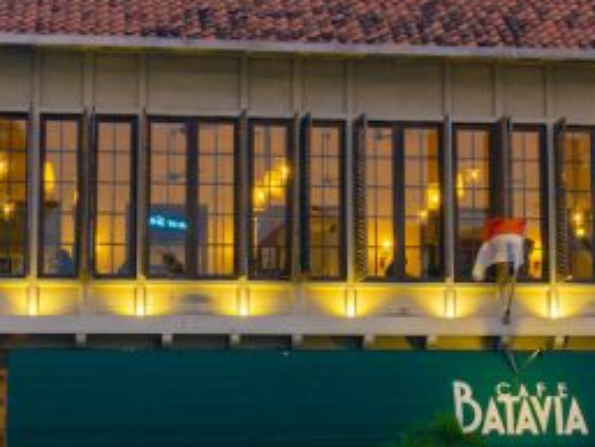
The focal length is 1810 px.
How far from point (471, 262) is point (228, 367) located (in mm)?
4466

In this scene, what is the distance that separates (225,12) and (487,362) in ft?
22.9

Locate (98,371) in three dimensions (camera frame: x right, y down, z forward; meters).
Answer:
(-2.96, 2.21, 27.12)

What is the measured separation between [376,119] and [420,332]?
3.54 m

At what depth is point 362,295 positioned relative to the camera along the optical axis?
28.7m

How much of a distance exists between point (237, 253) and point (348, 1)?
4638mm

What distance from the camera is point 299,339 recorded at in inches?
1124

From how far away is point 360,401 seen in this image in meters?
27.3

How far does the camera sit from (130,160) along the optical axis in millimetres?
28779

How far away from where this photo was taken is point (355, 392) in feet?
89.8

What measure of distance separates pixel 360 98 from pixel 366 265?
8.91ft

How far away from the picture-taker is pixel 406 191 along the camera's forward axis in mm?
29225

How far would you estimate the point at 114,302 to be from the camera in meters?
28.3

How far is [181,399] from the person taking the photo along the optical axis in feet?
88.9

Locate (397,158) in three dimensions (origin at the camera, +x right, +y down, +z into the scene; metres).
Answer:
(1.61, -1.05, 29.24)

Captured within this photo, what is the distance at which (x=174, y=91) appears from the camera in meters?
29.0

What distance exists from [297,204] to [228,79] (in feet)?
7.69

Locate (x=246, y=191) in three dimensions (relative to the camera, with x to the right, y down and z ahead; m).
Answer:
(-0.80, -0.51, 28.66)
